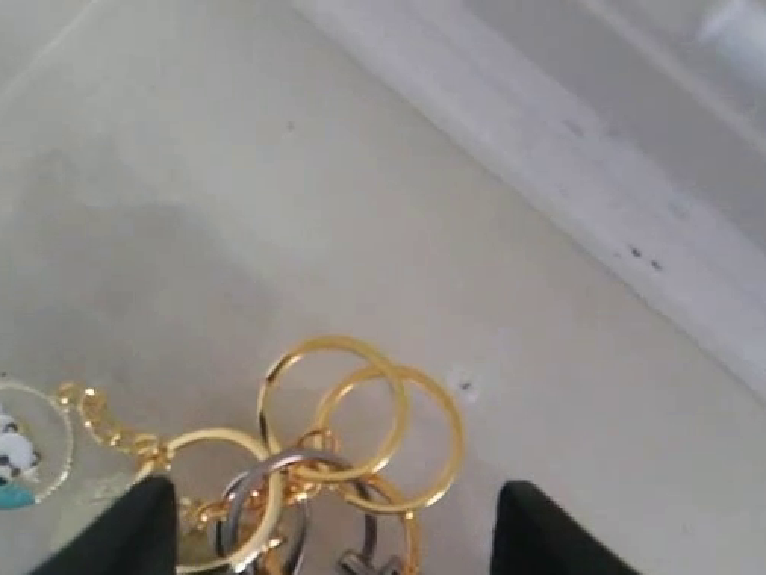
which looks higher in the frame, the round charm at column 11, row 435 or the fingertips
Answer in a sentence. The round charm at column 11, row 435 is higher in the frame.
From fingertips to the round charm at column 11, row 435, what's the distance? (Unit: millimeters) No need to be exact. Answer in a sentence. Distance is 84 mm.
